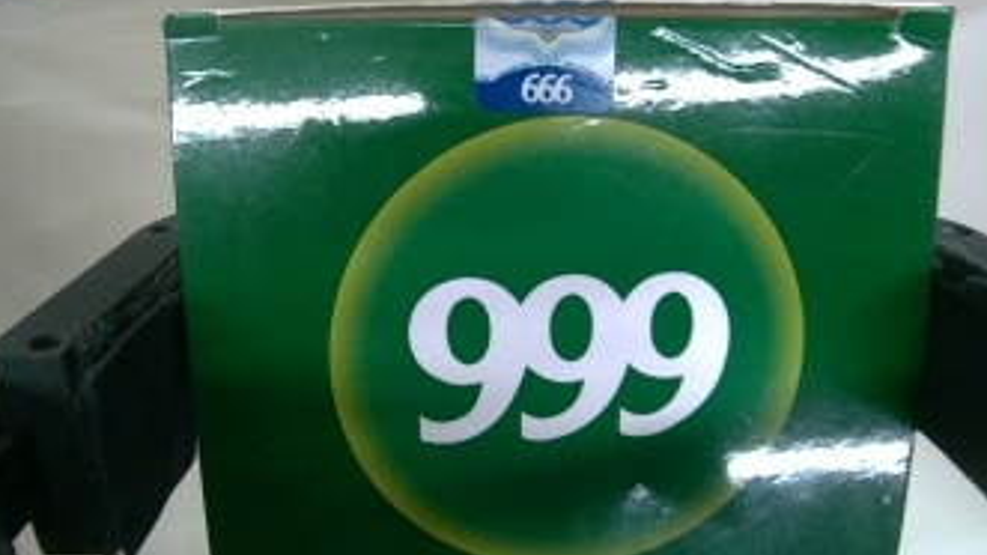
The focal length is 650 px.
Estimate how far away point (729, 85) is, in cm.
6.9
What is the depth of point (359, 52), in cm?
6.7
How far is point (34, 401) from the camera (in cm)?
6.1
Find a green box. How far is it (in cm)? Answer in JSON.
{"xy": [559, 216], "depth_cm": 7.0}
